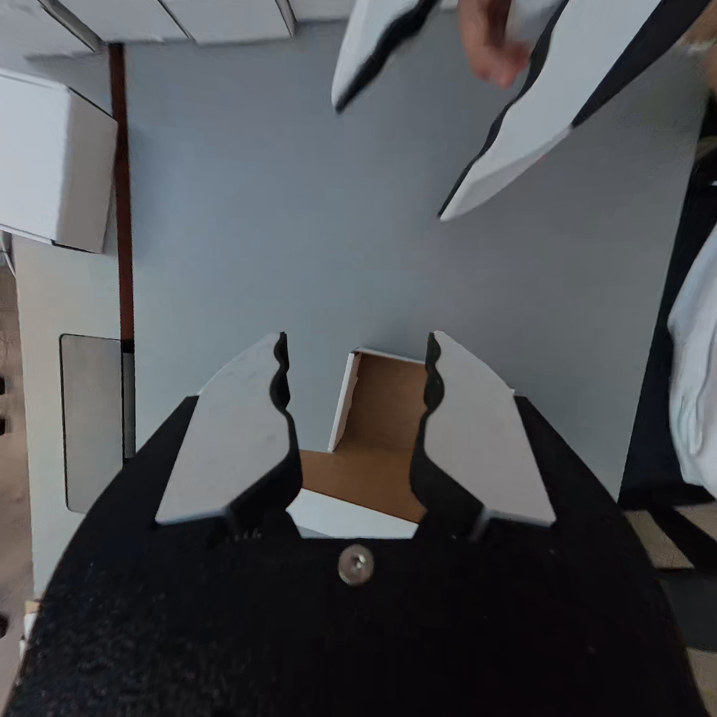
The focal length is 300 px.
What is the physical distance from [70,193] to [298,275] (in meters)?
0.256

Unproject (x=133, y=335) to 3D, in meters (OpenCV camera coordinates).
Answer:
(-0.295, -0.030, 0.394)

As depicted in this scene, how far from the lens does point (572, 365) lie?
30.9 centimetres

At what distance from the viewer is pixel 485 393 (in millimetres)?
90

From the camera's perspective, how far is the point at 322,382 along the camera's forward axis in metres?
0.354

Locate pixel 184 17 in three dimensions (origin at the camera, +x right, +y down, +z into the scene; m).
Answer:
(-0.168, -0.329, 0.290)

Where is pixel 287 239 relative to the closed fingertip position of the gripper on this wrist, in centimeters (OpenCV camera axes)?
(-7.9, -12.3, 19.6)

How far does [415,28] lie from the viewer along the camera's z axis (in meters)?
0.123

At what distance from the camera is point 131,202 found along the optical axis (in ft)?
1.186

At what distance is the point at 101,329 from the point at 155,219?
16.2cm

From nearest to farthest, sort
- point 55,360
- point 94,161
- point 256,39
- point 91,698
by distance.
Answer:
point 91,698
point 256,39
point 94,161
point 55,360

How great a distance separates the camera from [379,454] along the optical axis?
0.312 m

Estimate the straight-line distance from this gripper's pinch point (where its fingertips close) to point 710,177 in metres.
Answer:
0.436

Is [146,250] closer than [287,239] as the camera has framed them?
No

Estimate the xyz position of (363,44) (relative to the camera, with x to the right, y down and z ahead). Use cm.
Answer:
(0.2, -12.5, 12.0)

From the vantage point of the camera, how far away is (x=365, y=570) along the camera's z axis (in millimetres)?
51

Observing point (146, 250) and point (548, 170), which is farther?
point (146, 250)

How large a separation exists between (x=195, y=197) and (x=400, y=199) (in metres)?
0.236

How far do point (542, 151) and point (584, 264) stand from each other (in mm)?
223

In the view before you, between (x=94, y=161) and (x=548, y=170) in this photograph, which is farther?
(x=94, y=161)

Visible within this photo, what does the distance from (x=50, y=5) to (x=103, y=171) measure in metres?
0.137

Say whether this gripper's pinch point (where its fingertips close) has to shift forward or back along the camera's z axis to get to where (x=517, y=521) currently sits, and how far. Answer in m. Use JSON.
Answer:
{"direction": "back", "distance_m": 0.084}

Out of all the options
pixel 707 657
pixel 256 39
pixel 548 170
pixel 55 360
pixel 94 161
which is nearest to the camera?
pixel 548 170

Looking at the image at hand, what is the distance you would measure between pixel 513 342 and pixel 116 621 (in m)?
0.340

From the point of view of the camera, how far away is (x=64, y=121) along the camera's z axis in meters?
0.303

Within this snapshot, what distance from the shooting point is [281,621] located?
4.3 cm

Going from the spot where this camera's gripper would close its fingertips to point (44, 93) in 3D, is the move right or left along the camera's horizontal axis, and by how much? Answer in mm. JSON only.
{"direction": "left", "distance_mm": 314}
